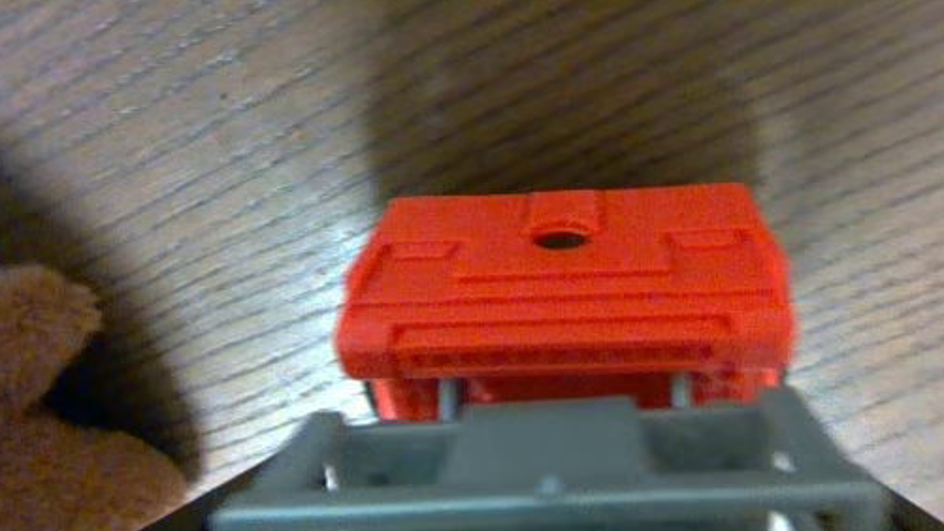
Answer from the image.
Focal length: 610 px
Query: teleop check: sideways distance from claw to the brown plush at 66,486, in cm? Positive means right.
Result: -8.9
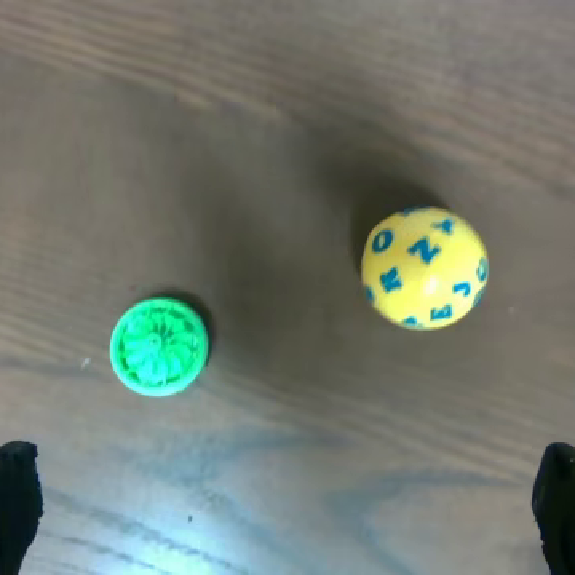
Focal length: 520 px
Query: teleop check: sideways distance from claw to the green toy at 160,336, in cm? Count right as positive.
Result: -6.4
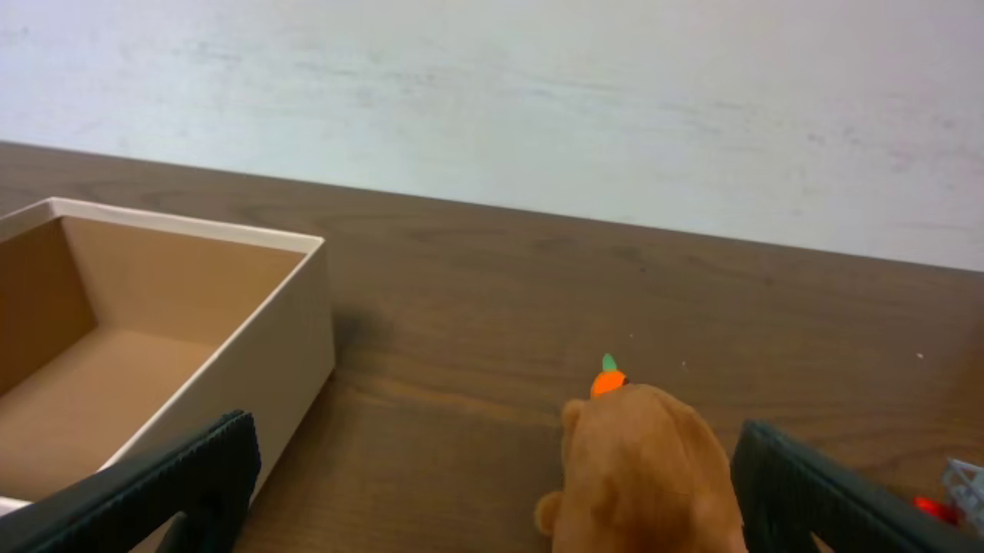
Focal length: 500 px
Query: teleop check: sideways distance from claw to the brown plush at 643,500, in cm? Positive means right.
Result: 5.7
